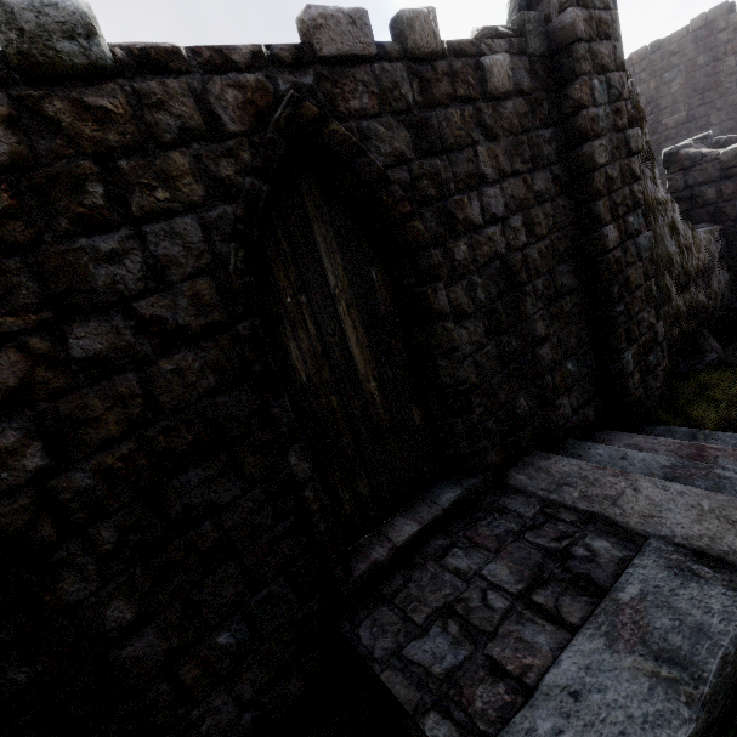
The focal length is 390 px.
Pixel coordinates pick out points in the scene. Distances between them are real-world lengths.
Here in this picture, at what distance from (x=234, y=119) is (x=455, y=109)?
2354 mm

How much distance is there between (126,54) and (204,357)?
1942mm

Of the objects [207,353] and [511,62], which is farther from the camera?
[511,62]

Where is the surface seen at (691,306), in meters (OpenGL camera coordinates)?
(6.31, 1.22, -7.44)

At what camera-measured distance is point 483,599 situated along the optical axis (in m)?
3.41

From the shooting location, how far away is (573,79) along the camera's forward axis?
4.60 m

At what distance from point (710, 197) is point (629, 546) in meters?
8.68

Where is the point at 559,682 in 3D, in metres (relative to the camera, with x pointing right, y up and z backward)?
(1.28, -2.11, -2.62)

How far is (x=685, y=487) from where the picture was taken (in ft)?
12.0

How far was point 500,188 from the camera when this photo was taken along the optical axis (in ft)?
14.4

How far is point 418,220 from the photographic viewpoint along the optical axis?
3.72 metres

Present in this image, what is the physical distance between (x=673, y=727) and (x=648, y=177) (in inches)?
278

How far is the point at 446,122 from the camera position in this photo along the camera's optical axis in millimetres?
3860

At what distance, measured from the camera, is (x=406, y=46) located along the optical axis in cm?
348

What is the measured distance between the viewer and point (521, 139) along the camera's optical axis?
4.52m

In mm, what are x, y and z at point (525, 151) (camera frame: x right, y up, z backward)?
(1882, 2612, -4574)

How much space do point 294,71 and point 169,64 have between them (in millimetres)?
908

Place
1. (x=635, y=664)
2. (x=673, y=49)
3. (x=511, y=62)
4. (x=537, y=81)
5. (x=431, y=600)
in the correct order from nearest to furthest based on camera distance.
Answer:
(x=635, y=664), (x=431, y=600), (x=511, y=62), (x=537, y=81), (x=673, y=49)

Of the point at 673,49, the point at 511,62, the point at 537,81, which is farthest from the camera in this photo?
the point at 673,49

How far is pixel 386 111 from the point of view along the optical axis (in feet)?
11.3

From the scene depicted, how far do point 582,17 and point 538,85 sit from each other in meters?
0.89

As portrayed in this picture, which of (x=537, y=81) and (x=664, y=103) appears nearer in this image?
(x=537, y=81)

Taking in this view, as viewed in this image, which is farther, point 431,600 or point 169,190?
point 431,600
